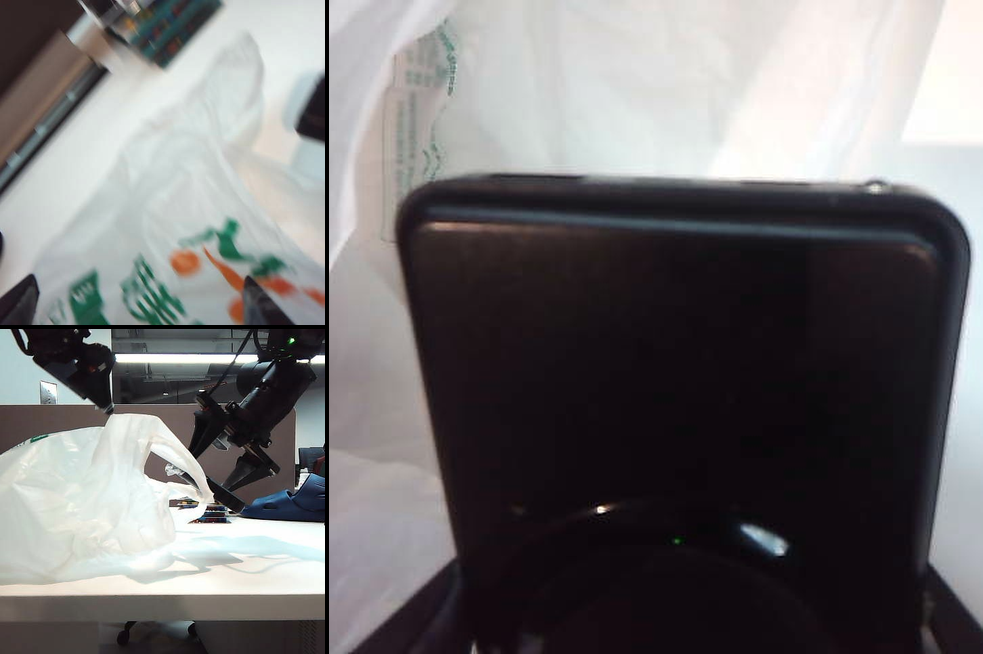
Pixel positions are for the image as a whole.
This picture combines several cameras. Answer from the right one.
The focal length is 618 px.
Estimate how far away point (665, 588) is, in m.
0.082
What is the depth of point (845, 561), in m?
0.082
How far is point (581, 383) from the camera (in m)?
0.078
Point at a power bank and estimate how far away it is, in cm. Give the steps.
Position in the image: (680, 410)
Opposite edges: (429, 413), (948, 413)
Size in the image = 948 - 429 = 519 px
Actual size ≈ 6.7 cm
Distance = focal length · actual size / size in the image = 618 · 6.7 / 519 = 8.0 cm
